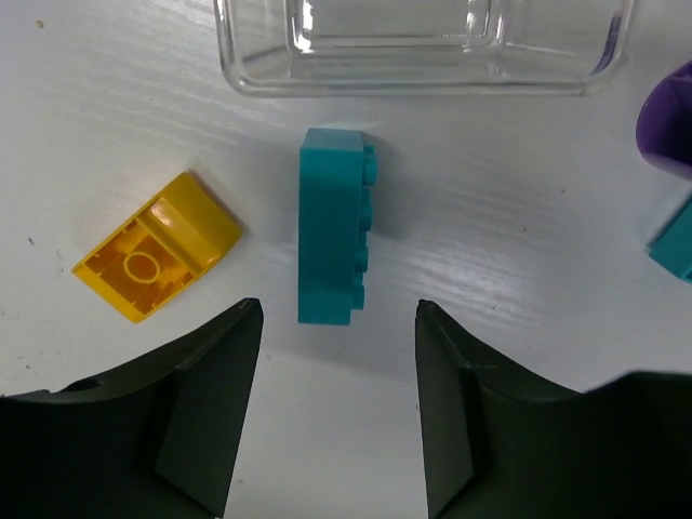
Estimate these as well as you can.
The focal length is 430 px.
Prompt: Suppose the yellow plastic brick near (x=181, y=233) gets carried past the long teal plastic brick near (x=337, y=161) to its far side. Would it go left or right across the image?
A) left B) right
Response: B

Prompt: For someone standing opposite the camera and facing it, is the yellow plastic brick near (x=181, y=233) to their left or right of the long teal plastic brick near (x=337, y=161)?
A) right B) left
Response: A

